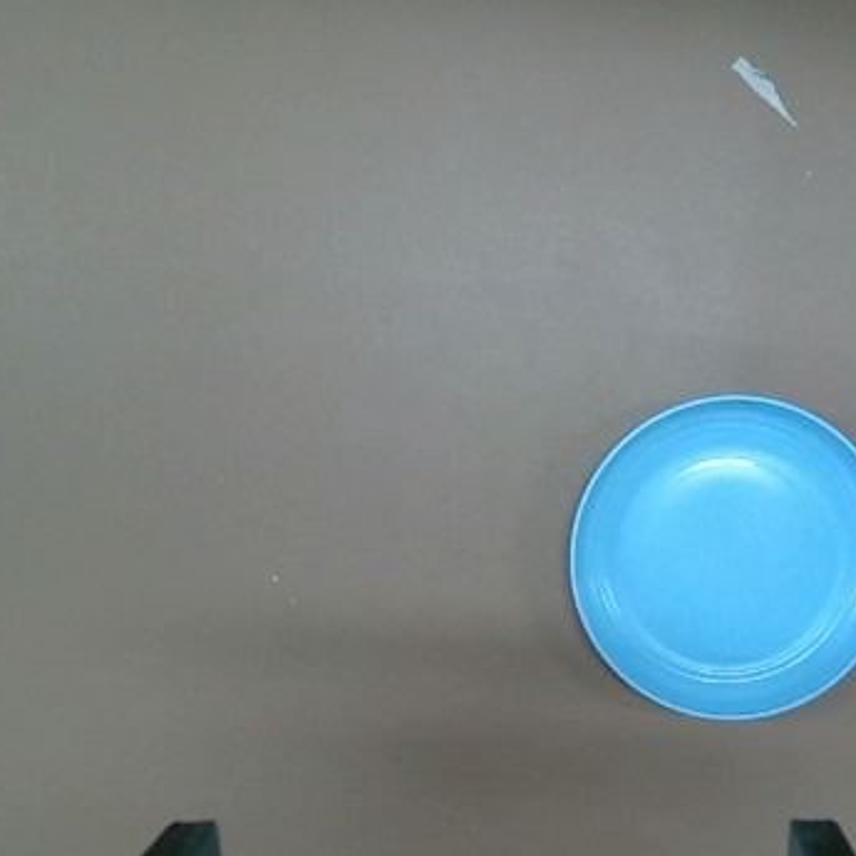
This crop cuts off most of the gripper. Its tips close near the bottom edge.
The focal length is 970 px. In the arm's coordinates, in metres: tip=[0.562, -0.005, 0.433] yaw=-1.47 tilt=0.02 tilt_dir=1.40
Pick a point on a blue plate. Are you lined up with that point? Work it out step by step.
Blue plate: pixel (735, 532)
Where the gripper would land: (563, 520)
Error right in the picture ≈ 0.106 m
Error up in the picture ≈ -0.008 m
Picture right, in the arm's axes = (cos(yaw), sin(yaw)) = (cos(-1.47), sin(-1.47)) = (0.101, -0.995)
Picture up, in the arm's axes = (-sin(yaw), cos(yaw)) = (0.995, 0.101)
Move = error right * picture right + error up * picture up = 0.106 * (0.101, -0.995) + (-0.008) * (0.995, 0.101) = (0.003, -0.106) m
Goal = tip + move = (0.562, -0.005) + (0.003, -0.106) = (0.565, -0.111) m
Length of the move = sqrt(0.003^2 + (-0.106)^2) = 0.106 m
Lined up (within 0.02 m)? 0.106 >= 0.02, so no
